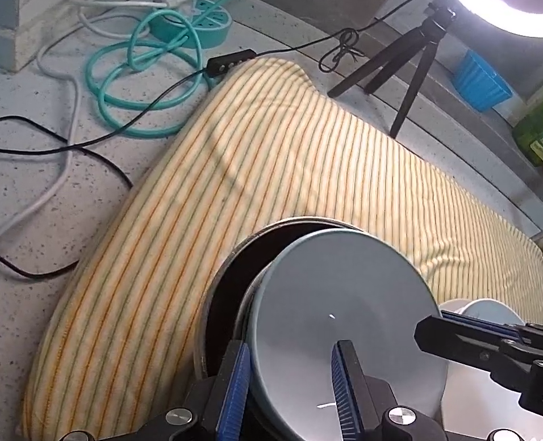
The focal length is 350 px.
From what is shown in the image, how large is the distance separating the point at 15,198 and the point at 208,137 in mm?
169

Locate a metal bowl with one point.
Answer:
(243, 303)

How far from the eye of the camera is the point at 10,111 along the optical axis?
25.9 centimetres

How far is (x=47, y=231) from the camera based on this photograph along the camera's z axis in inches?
8.83

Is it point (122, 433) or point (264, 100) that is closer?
point (122, 433)

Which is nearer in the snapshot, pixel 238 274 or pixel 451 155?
pixel 238 274

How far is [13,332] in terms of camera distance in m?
0.178

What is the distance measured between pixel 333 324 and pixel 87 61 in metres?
0.373

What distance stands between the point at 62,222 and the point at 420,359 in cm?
25.6

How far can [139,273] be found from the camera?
8.23 inches

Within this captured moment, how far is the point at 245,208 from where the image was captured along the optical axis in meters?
0.269

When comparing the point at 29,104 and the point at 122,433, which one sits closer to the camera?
the point at 122,433

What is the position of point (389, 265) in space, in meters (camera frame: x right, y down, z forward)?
(0.061, 0.023, 0.172)

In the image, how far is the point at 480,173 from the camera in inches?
22.48

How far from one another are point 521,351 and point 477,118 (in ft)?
1.730

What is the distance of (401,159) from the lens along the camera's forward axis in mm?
402

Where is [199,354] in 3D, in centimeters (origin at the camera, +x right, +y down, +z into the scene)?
(-3.1, 5.5, 13.6)

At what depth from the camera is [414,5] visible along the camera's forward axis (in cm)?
50.2
